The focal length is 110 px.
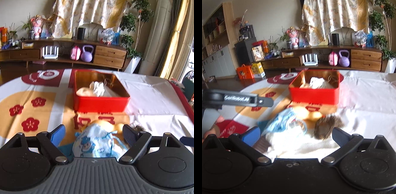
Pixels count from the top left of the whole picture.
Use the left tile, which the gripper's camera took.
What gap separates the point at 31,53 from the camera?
139.3 centimetres

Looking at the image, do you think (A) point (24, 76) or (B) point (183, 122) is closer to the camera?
(B) point (183, 122)

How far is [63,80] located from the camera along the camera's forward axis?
0.478 m

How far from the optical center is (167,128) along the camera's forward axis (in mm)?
347

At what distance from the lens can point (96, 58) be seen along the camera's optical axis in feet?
5.361

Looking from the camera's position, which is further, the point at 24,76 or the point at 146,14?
the point at 146,14

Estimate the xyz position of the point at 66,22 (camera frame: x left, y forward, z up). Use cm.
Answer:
(46.7, 140.4, 115.6)

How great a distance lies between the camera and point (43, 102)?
1.113ft

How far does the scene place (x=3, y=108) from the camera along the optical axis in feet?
0.896

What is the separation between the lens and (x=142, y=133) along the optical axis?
97 millimetres

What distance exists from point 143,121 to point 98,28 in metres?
1.794

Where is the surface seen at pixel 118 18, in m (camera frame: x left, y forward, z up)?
(-0.356, 1.455, 1.268)

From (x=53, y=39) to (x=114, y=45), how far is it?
0.990 m

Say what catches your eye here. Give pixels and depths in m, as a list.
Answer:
- blue printed cloth pouch (95, 143): 0.214 m

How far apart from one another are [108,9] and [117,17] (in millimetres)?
203

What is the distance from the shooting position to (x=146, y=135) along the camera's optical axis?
90mm

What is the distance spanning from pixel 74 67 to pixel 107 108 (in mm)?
1557

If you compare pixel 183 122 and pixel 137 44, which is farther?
pixel 137 44
